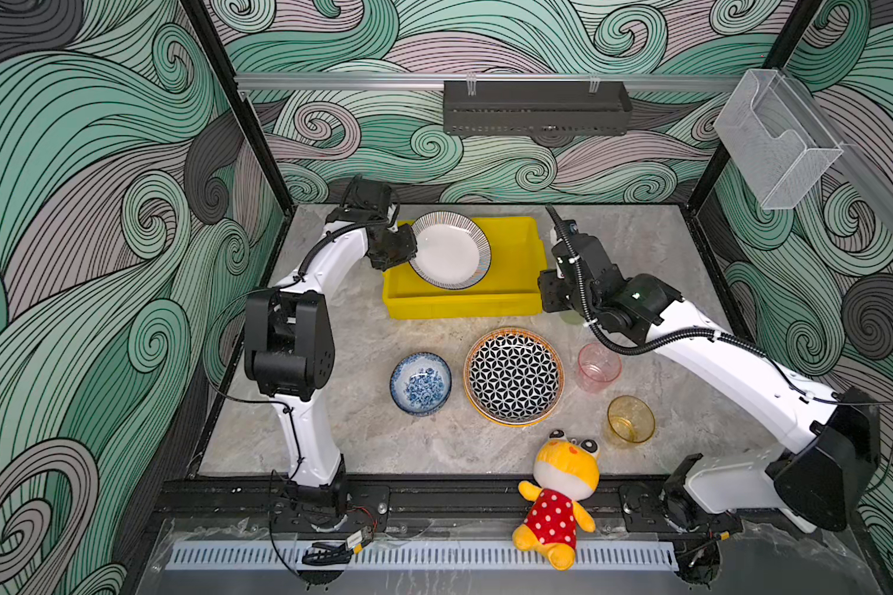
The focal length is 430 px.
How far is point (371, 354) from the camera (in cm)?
94.5
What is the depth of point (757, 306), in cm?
101.5
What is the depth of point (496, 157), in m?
1.149
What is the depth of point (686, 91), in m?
1.006
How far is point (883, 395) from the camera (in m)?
0.709
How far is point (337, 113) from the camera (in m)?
1.057
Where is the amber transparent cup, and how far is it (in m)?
(630, 421), 0.837 m
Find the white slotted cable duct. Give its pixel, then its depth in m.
(636, 555), 0.710 m
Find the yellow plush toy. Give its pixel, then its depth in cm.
(567, 470), 71.8 cm
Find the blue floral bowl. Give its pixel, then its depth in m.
(421, 383), 0.855 m
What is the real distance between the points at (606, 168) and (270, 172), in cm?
91.7
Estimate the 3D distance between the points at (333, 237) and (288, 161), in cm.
63.6
